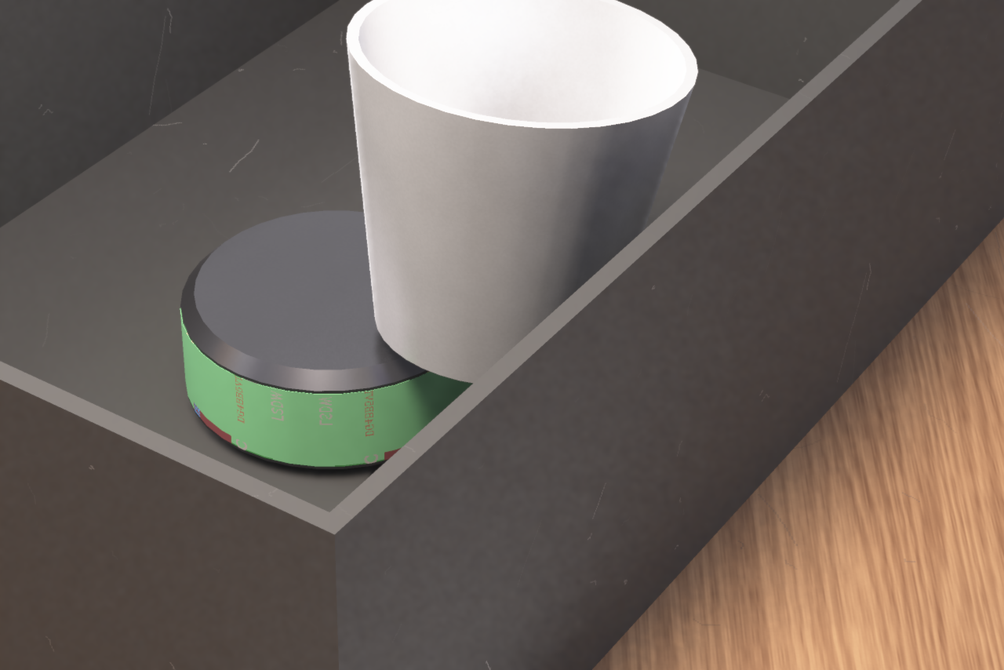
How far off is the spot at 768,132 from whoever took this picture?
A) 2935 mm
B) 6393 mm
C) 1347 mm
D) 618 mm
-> D
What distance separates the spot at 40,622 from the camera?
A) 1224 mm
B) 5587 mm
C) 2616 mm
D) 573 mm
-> D
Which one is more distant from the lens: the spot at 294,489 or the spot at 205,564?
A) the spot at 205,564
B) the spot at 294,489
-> B
